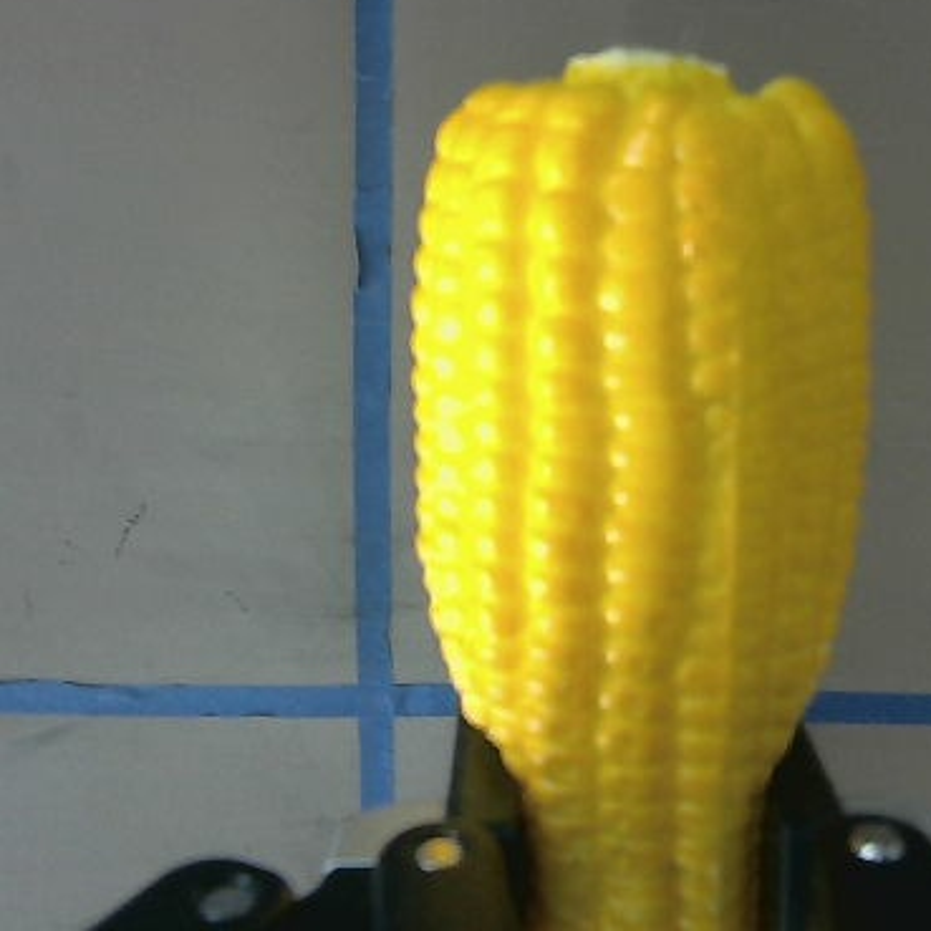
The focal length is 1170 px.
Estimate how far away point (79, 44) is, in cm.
30.7
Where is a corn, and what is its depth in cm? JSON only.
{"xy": [642, 298], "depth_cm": 11.4}
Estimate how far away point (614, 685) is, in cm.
12.3
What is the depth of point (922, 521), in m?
0.33
